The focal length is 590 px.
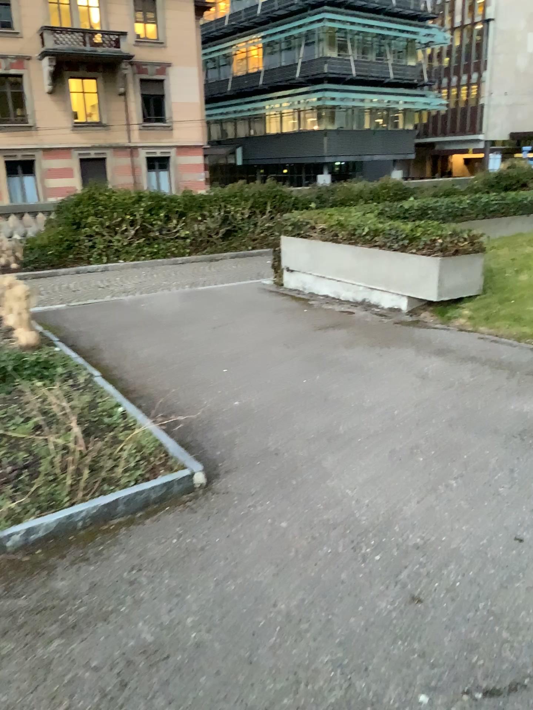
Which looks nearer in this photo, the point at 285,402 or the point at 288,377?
the point at 285,402

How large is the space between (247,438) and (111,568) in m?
1.20

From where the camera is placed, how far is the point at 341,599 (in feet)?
6.54

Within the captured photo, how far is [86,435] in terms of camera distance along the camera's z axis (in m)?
3.21

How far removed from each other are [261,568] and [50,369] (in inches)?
100

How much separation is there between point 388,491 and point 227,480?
75cm

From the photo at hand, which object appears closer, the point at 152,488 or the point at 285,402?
the point at 152,488

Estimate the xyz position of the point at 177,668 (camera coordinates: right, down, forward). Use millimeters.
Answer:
(-260, 954, 1747)

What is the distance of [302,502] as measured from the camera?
258 cm

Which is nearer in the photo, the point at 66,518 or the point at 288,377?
the point at 66,518

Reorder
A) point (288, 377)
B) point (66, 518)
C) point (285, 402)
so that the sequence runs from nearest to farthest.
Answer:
point (66, 518)
point (285, 402)
point (288, 377)

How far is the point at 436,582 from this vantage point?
2.06m

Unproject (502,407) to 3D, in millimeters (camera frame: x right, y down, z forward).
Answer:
(1396, 356, 3465)

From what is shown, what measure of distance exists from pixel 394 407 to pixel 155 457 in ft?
4.79

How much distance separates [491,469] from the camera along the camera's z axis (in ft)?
9.12

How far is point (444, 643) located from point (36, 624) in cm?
131

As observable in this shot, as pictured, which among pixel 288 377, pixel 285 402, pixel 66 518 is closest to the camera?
pixel 66 518

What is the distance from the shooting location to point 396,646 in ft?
5.89

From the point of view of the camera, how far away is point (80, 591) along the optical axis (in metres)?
2.08

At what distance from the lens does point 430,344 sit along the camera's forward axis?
4695 mm

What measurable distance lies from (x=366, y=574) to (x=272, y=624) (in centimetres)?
41

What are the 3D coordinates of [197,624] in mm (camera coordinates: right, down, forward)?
(-222, 901, 1914)

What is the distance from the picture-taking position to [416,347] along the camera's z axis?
465 cm
